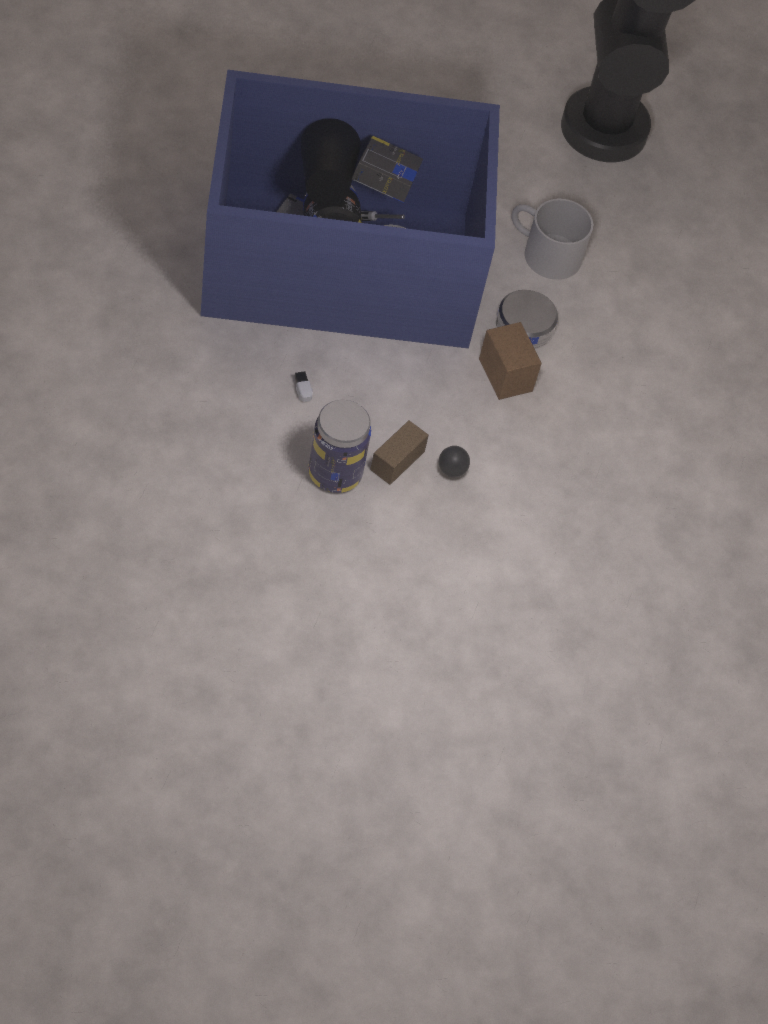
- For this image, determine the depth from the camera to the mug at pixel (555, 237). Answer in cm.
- 279 centimetres
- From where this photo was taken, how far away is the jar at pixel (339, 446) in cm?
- 241 centimetres
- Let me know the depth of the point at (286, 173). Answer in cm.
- 274 centimetres
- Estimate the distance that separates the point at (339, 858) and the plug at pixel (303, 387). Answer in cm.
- 68 centimetres
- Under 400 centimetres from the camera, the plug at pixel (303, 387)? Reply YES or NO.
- YES
